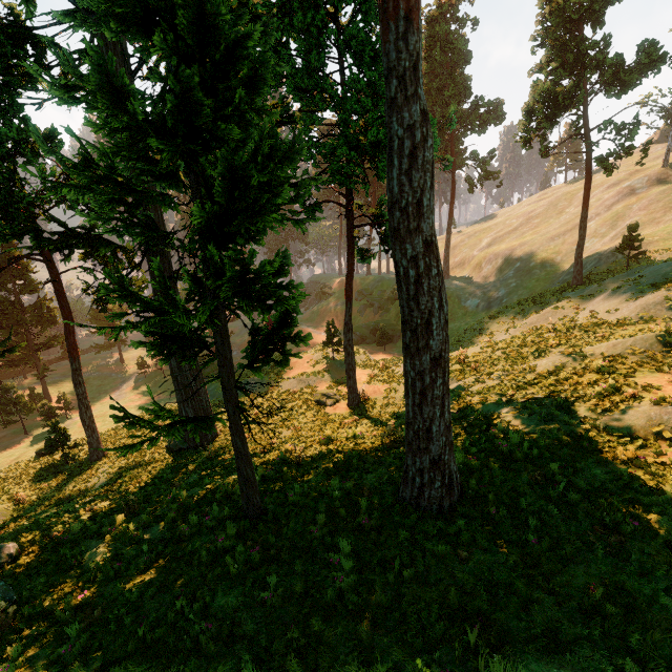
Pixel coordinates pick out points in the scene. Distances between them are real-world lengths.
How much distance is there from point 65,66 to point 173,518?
409 inches

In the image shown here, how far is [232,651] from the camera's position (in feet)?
16.5

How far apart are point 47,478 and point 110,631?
893 inches

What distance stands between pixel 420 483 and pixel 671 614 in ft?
12.3

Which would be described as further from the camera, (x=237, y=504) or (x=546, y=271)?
(x=546, y=271)

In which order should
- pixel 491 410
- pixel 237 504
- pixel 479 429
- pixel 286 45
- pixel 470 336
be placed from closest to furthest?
pixel 237 504, pixel 479 429, pixel 491 410, pixel 286 45, pixel 470 336

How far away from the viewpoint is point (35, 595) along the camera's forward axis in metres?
7.61

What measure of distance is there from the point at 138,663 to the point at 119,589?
2.11 metres

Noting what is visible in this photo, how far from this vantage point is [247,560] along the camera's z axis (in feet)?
22.6

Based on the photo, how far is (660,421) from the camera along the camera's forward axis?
25.9ft

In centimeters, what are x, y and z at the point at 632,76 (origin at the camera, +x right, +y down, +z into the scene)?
(1855, -1625, 2102)

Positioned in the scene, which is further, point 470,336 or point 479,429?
point 470,336

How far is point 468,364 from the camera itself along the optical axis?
18000 millimetres

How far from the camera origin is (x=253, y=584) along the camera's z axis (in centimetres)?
630

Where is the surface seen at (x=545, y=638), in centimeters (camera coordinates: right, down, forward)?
(261, 378, 419)

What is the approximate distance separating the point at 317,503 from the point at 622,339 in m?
12.7

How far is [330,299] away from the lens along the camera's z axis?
59.5m

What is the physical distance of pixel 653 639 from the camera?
3975 millimetres

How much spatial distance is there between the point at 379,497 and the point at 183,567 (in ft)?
15.0

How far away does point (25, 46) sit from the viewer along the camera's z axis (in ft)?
55.6

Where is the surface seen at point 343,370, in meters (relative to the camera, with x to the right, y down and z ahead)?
(0.67, 2.91, 28.66)

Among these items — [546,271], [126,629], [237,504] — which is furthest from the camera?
[546,271]

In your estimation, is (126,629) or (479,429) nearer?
(126,629)
